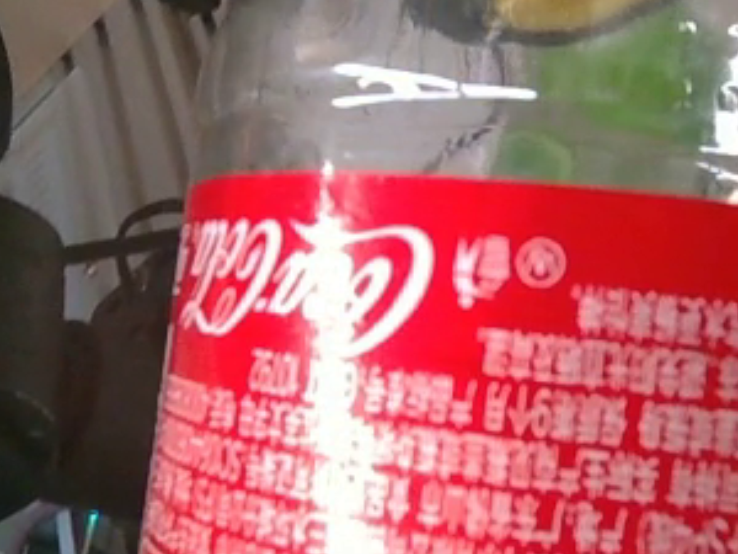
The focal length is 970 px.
- i need the depth for point [623, 104]
(Unit: mm) No need to be exact. Return JSON.
- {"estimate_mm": 55}
- i need the depth for point [650, 158]
(Unit: mm) No need to be exact. Return JSON.
- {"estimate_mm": 54}
- i need the depth for point [153, 188]
(Unit: mm) No need to be exact. Return JSON.
- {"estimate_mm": 488}
- i need the depth for point [111, 387]
(Unit: mm) No need to be exact. Return JSON.
- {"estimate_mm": 341}
- i need the depth for point [151, 249]
(Unit: mm) No need to be exact. Return JSON.
- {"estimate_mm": 441}
- i need the depth for point [70, 523]
(Unit: mm) No need to be exact. Return JSON.
- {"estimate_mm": 429}
- Along the viewing direction, how far away is point [483, 355] in mm? No need to be exact. Return JSON.
- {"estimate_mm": 52}
